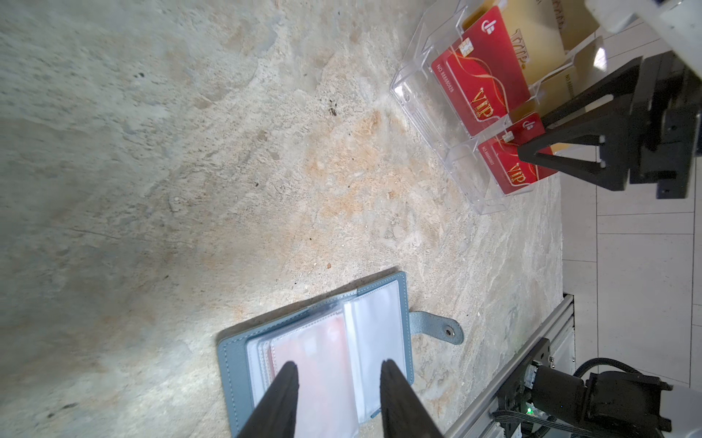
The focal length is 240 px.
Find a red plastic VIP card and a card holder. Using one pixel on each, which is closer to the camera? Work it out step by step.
Red plastic VIP card: at (476, 69), depth ≈ 21.4 cm
Card holder: at (340, 336), depth ≈ 17.1 cm
Depths: 17.1 < 21.4
Closer to the camera: card holder
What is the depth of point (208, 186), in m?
0.137
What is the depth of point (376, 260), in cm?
21.3
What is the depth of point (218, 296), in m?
0.141
